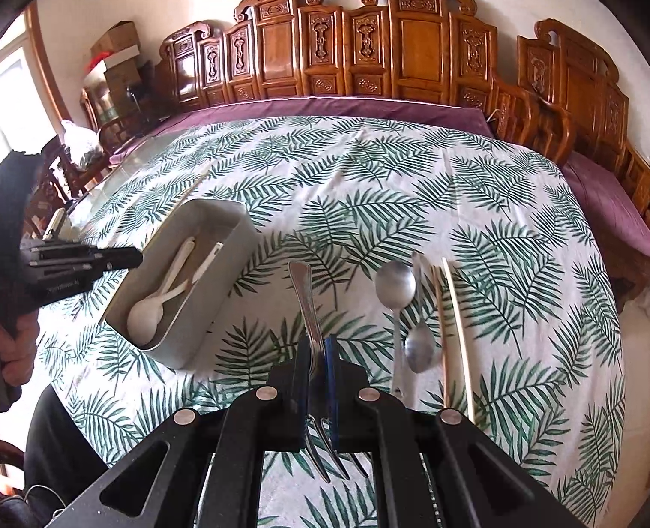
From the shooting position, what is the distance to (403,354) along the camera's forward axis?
229mm

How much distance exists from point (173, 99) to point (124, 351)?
1903 millimetres

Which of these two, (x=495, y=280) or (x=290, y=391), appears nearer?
(x=290, y=391)

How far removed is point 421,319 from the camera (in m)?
0.249

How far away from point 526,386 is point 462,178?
1.114 ft

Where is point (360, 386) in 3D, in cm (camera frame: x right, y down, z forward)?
(1.3, 4.4, 8.8)

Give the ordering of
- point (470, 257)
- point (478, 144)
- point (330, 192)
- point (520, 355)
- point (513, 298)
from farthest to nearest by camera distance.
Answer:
point (478, 144) > point (330, 192) > point (470, 257) > point (513, 298) > point (520, 355)

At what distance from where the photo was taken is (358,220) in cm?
34.5

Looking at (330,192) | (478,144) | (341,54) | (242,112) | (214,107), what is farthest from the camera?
(214,107)

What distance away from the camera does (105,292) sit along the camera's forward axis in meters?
0.321

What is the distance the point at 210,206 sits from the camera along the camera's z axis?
339 mm

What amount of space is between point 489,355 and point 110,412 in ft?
1.421

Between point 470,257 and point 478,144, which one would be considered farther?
point 478,144

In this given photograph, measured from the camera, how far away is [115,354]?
251 mm

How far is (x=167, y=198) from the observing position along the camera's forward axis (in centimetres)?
45.7

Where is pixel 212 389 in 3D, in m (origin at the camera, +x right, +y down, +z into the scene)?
(-0.111, 0.123, 0.223)

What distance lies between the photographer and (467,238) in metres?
0.310

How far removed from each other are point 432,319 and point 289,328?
14.6cm

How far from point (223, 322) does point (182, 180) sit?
1.264 ft

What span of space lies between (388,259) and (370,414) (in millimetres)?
243

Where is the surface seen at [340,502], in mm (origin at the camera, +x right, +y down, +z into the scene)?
(15, 194, 150)

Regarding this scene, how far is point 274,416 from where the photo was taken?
0.072 m

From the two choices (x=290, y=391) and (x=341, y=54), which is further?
(x=341, y=54)
